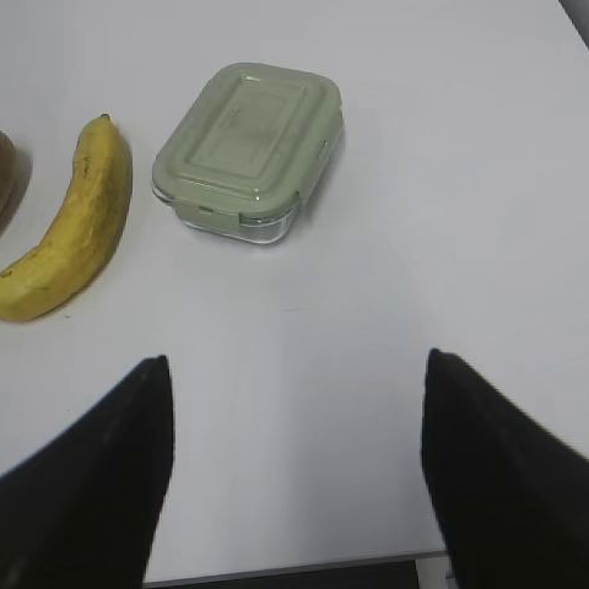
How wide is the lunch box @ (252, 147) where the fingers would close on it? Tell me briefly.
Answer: 0.109 m
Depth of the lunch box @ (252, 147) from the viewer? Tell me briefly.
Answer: Estimated at 0.398 m.
